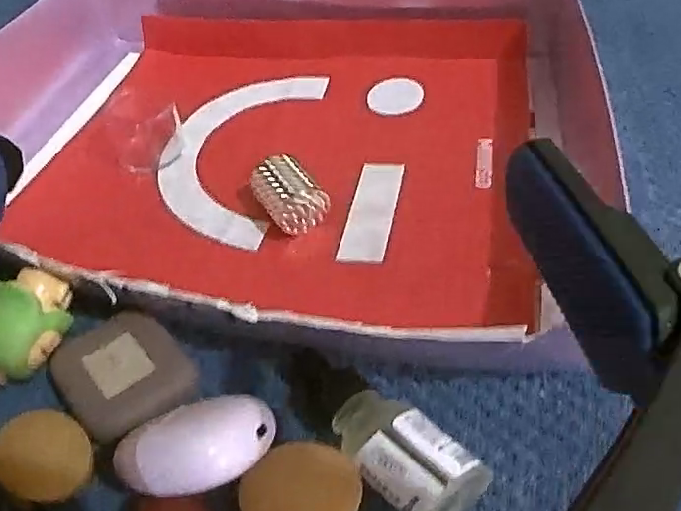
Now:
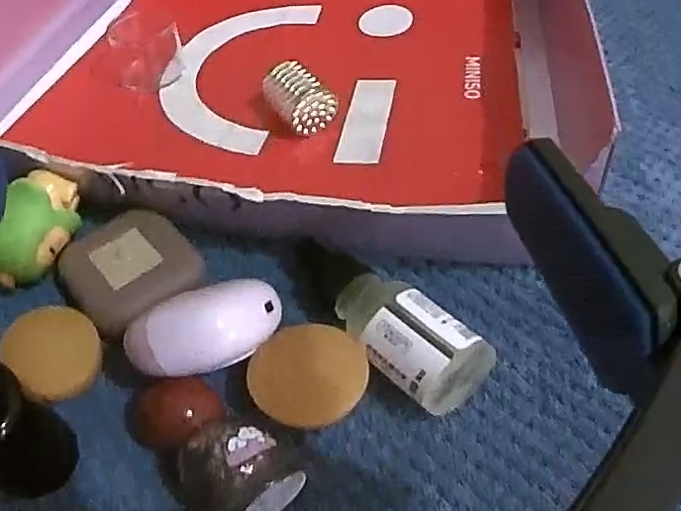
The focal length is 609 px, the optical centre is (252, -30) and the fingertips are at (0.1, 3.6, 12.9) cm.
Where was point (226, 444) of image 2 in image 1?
out of view
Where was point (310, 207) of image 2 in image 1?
[306, 328]
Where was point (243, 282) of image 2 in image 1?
[236, 400]
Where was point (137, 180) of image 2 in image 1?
[128, 290]
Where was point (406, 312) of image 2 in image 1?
[403, 438]
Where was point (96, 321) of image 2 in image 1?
[88, 428]
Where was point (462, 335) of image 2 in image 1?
[459, 461]
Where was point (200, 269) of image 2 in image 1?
[193, 380]
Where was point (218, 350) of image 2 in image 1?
[207, 474]
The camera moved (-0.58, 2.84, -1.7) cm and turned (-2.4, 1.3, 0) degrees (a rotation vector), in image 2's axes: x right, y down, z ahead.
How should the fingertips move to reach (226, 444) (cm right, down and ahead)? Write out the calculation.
Same point in image 1: out of view, so can't triangulate
Depth by eye ≈ 12.8 cm
Right of the camera ≈ -0.7 cm
Down from the camera ≈ 12.8 cm
Offset = (right, down, depth) - fingertips = (-0.7, 12.8, 12.8) - (0.1, 3.6, 12.9) = (-0.8, 9.2, -0.1) cm
Is that point where the fingertips would close? no
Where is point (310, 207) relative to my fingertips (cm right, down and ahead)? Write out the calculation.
Same point in image 1: (306, 328)
Lens distortion: too large to triangulate
Depth by eye ≈ 19.5 cm
Right of the camera ≈ 1.9 cm
Down from the camera ≈ 8.0 cm
Offset = (right, down, depth) - fingertips = (1.9, 8.0, 19.5) - (0.1, 3.6, 12.9) = (1.8, 4.4, 6.6) cm
Is that point where the fingertips would close? no
